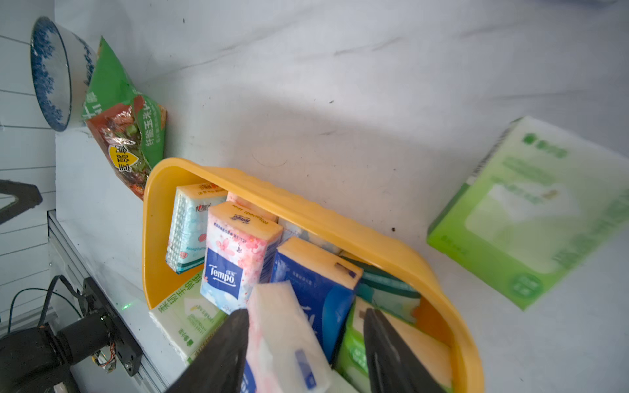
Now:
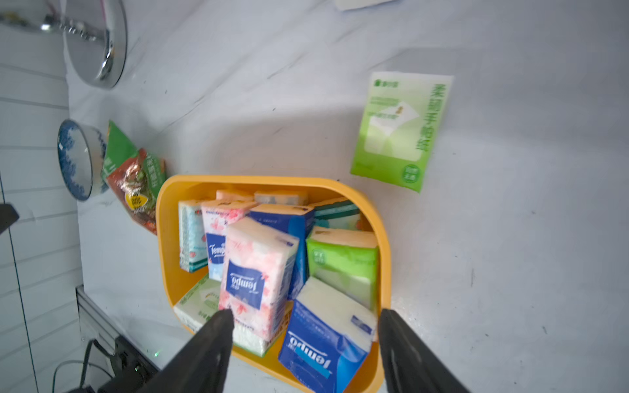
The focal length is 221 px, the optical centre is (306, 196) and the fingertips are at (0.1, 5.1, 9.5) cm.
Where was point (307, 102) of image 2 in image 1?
[385, 111]
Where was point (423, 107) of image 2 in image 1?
[594, 207]
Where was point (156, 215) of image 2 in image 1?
[146, 192]
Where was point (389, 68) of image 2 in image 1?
[543, 113]
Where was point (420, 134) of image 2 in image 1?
[569, 242]
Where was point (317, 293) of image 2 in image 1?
out of view
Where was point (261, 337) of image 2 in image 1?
out of view
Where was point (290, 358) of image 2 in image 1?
out of view
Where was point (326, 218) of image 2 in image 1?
[372, 286]
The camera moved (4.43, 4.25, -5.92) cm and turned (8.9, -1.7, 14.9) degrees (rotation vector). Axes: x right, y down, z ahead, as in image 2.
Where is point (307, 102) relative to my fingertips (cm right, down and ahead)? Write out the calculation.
In image 1: (385, 111)
Lens distortion: small
Without the rotation = (385, 111) rotated by (-8.9, 1.7, -14.9) degrees = (369, 130)
Shift in x = 369 − 307 = 62 px
Pixels from centre = 369 − 306 = 63 px
Depth = (focal length × move right − pixels from centre × move ahead) ÷ shift = (221 × 4.43 − 63 × (-5.92)) ÷ 62 = (979.03 − (-372.96)) ÷ 62 = 1351.99 ÷ 62 = 21.8 cm
Right of the camera ≈ 0.1 cm
Down from the camera ≈ -8.7 cm
Offset = (right, down, depth) − fingertips = (0.1, -8.7, 21.8) − (0.1, 5.1, 9.5) = (0.0, -13.8, 12.3) cm
Would closing now pinch that exact spot? no
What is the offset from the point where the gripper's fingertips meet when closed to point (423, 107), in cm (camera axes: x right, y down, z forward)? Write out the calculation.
In image 1: (594, 207)
Lens distortion: small
Without the rotation = (594, 207) rotated by (-8.9, 1.7, -14.9) degrees = (608, 164)
Shift in x = 608 − 423 = 185 px
Pixels from centre = 608 − 306 = 302 px
Depth = (focal length × move right − pixels from centre × move ahead) ÷ shift = (221 × 4.43 − 302 × (-5.92)) ÷ 185 = (979.03 − (-1787.84)) ÷ 185 = 2766.87 ÷ 185 = 15.0 cm
Right of the camera ≈ 7.9 cm
Down from the camera ≈ -5.6 cm
Offset = (right, down, depth) − fingertips = (7.9, -5.6, 15.0) − (0.1, 5.1, 9.5) = (7.8, -10.7, 5.5) cm
Would closing now pinch that exact spot? no
